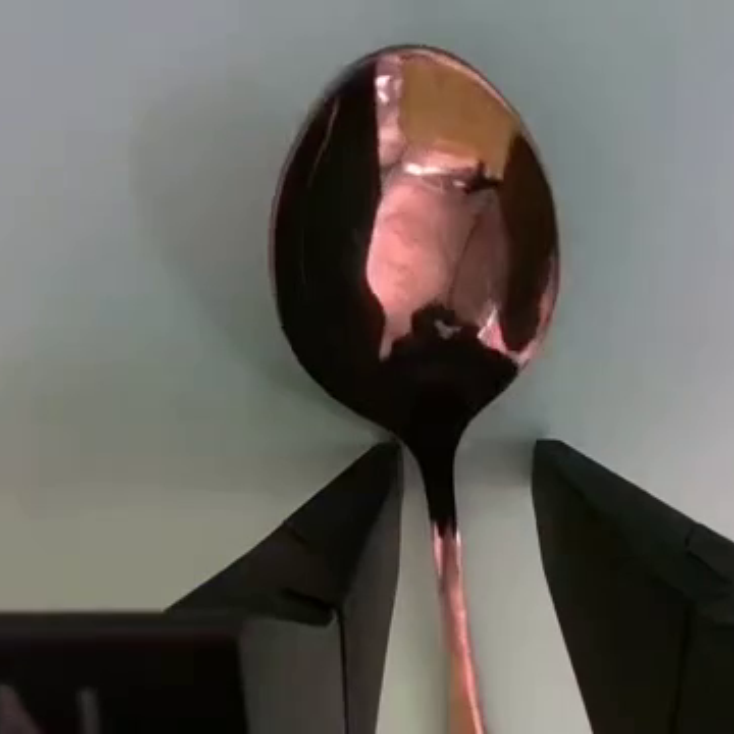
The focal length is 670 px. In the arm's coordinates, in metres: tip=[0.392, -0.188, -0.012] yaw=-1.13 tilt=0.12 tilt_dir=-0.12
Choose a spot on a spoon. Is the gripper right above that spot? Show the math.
Spoon: at (414, 231)
Where the gripper would land: (481, 479)
Gap right in the image ≈ -0.012 m
Gap up in the image ≈ 0.041 m
Image right, in the arm's axes = (cos(yaw), sin(yaw)) = (cos(-1.13), sin(-1.13)) = (0.427, -0.904)
Image up, in the arm's axes = (-sin(yaw), cos(yaw)) = (0.904, 0.427)
Move = gap right × image right + gap up × image up = -0.012 × (0.427, -0.904) + 0.041 × (0.904, 0.427) = (0.032, 0.028) m
New position = tip + move = (0.392, -0.188) + (0.032, 0.028) = (0.424, -0.160) m
Distance to move = √(0.032² + 0.028²) = 0.043 m
Lined up (within 0.02 m)? 0.043 ≥ 0.02, so no
